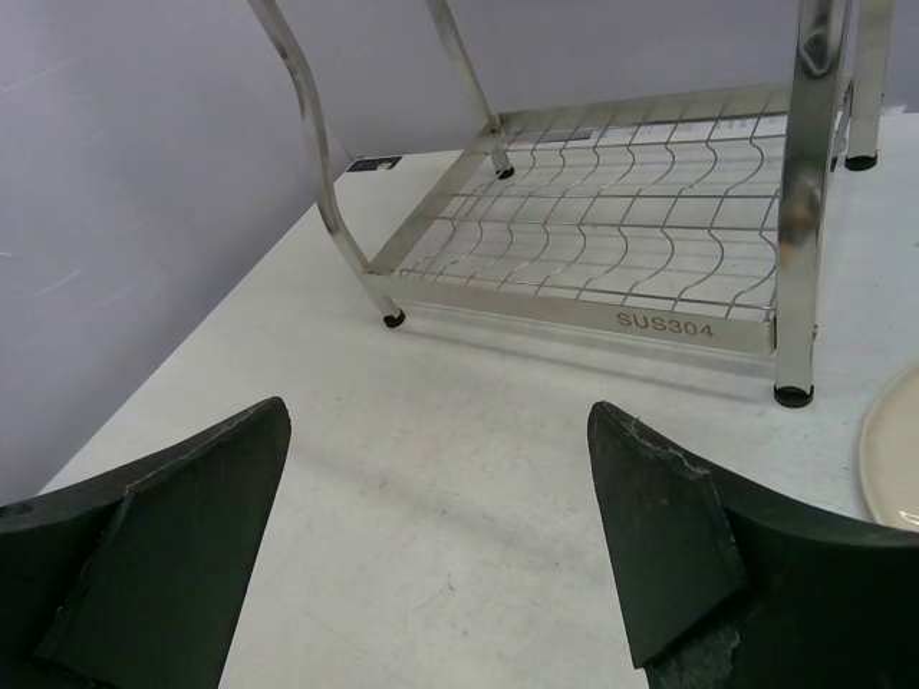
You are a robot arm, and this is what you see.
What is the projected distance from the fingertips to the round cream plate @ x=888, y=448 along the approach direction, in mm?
80 mm

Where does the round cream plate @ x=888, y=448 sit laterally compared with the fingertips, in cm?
right 25.2 cm

